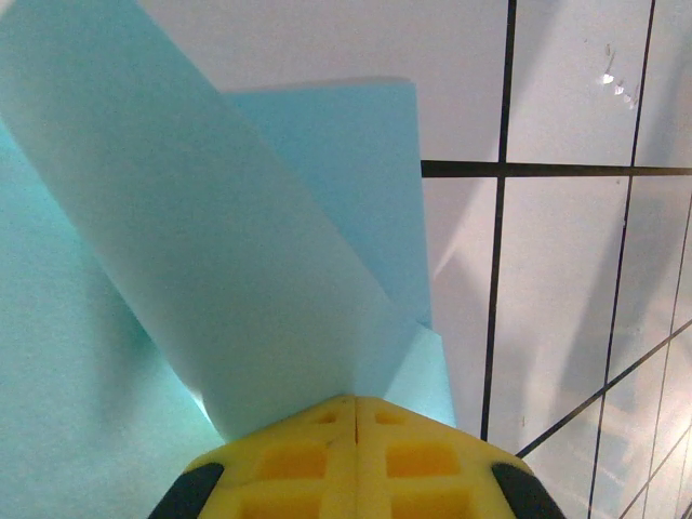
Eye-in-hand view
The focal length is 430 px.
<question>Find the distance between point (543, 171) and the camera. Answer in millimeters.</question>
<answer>132</answer>
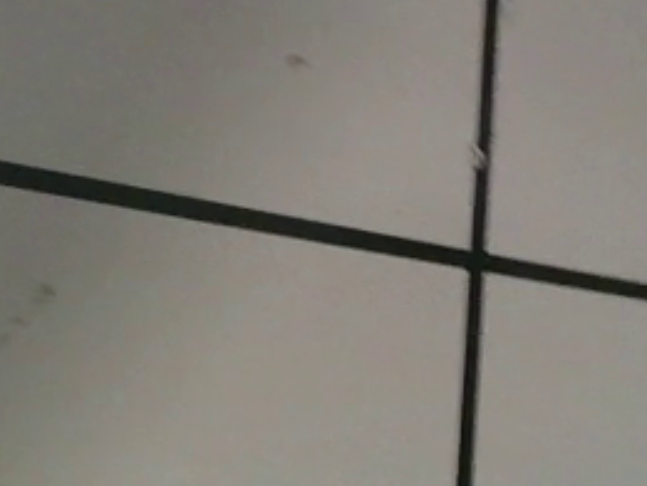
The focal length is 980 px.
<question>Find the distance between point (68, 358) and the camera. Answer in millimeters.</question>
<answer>159</answer>
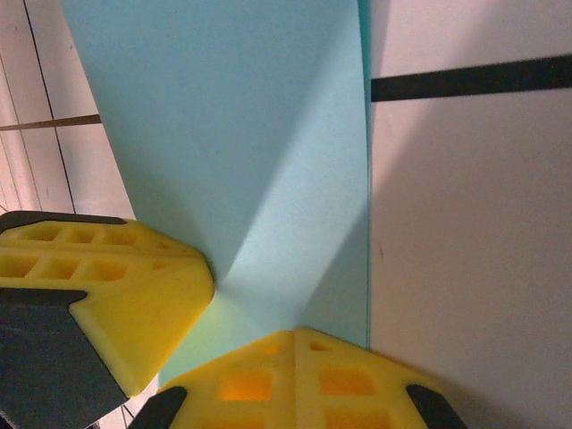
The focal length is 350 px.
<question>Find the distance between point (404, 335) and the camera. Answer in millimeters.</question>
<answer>70</answer>
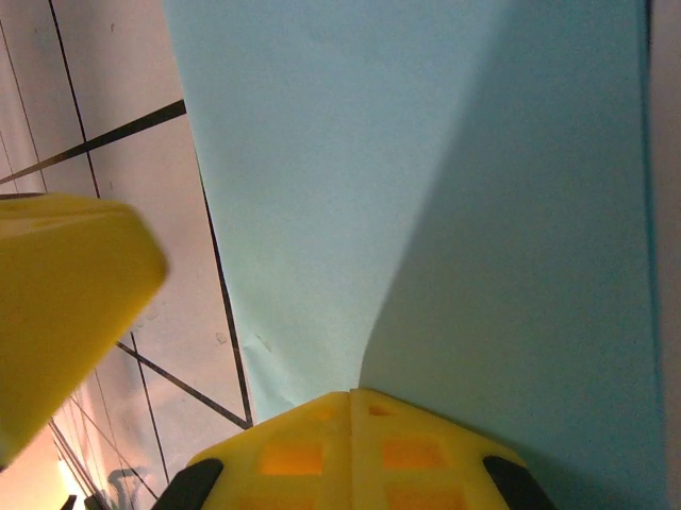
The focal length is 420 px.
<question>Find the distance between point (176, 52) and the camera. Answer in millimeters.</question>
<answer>112</answer>
